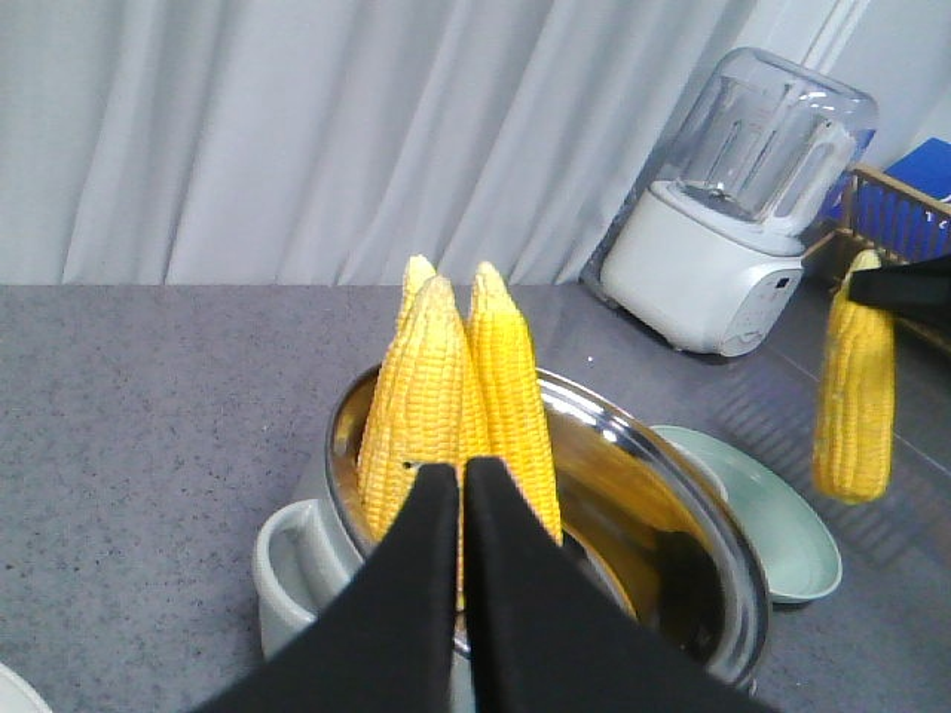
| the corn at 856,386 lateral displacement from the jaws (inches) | 10.1 right |
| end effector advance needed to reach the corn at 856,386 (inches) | 12.6 |
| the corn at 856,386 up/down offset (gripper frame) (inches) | 5.4 down |
